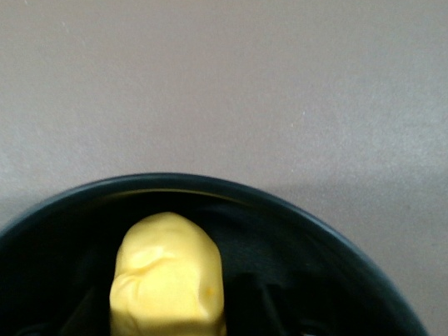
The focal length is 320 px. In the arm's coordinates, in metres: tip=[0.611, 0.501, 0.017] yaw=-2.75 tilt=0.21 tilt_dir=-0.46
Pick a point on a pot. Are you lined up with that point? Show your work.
Pot: at (24, 258)
Where the gripper would land: (180, 293)
Offset right in the image ~ -0.052 m
Offset up in the image ~ 0.027 m
Image right, in the arm's axes = (cos(yaw), sin(yaw)) = (cos(-2.75), sin(-2.75)) = (-0.924, -0.382)
Image up, in the arm's axes = (-sin(yaw), cos(yaw)) = (0.382, -0.924)
Move = offset right * image right + offset up * image up = -0.052 * (-0.924, -0.382) + 0.027 * (0.382, -0.924) = (0.058, -0.005) m
Target = tip + move = (0.611, 0.501) + (0.058, -0.005) = (0.669, 0.496) m
Length of the move = sqrt(0.058**2 + (-0.005)**2) = 0.058 m
Lined up (within 0.02 m)? 0.058 >= 0.02, so no
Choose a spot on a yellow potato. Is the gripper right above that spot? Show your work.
Yellow potato: at (167, 287)
Where the gripper would land: (180, 293)
Offset right in the image ~ 0.005 m (as if seen from straight overhead; perspective puts the point's pixel left of the landing spot)
Offset up in the image ~ 0.017 m
Image right, in the arm's axes = (cos(yaw), sin(yaw)) = (cos(-2.75), sin(-2.75)) = (-0.924, -0.382)
Image up, in the arm's axes = (-sin(yaw), cos(yaw)) = (0.382, -0.924)
Move = offset right * image right + offset up * image up = 0.005 * (-0.924, -0.382) + 0.017 * (0.382, -0.924) = (0.002, -0.018) m
Target = tip + move = (0.611, 0.501) + (0.002, -0.018) = (0.613, 0.483) m
Length of the move = sqrt(0.002**2 + (-0.018)**2) = 0.018 m
Lined up (within 0.02 m)? 0.018 < 0.02, so yes
